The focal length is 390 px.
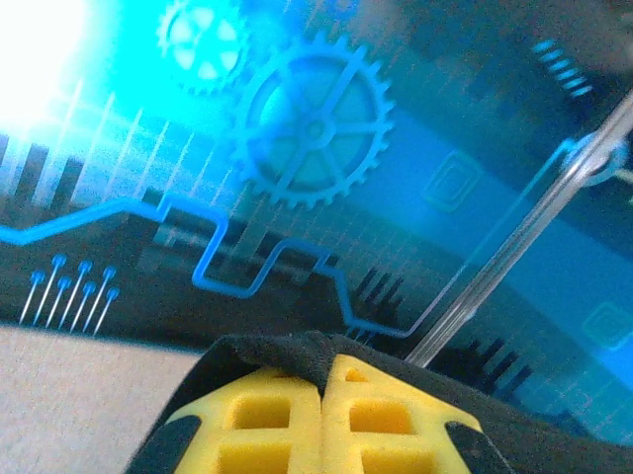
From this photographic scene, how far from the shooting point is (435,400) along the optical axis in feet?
0.227

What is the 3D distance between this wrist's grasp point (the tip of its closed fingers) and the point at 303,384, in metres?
0.020

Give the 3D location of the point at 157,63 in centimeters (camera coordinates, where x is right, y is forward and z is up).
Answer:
(-20.8, 50.0, 22.7)

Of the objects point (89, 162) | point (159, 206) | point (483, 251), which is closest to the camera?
point (89, 162)

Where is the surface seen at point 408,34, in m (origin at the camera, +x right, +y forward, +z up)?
(0.144, 0.595, 0.315)

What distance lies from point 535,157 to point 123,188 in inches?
31.86

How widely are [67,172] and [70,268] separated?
162mm

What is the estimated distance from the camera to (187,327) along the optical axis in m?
0.747

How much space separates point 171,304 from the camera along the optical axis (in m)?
0.706

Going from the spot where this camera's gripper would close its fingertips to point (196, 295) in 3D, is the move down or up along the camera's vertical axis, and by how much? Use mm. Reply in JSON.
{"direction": "down", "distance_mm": 76}

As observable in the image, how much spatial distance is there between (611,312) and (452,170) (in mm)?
420

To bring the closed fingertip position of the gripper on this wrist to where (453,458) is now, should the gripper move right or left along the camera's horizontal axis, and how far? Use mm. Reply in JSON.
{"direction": "right", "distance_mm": 18}

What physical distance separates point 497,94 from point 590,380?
58.5 cm

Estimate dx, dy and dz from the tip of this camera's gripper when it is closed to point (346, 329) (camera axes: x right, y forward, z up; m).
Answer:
(0.071, 0.822, -0.186)

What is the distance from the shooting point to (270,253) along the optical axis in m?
0.723

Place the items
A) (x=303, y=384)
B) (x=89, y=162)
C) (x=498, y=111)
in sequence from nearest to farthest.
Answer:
(x=303, y=384) < (x=89, y=162) < (x=498, y=111)

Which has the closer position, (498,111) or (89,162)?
(89,162)

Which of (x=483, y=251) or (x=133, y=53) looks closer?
(x=133, y=53)

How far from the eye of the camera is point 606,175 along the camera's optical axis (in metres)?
0.824

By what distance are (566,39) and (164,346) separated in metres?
0.940

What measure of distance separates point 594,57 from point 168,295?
92.6 centimetres

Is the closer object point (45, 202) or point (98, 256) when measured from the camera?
point (45, 202)

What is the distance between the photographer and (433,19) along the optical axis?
595 mm

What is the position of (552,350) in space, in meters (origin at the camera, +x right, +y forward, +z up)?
(0.504, 0.814, -0.243)

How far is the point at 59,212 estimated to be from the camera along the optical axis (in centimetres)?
55.3

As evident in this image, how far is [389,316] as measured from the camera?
944 millimetres

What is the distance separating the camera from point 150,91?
51.4cm
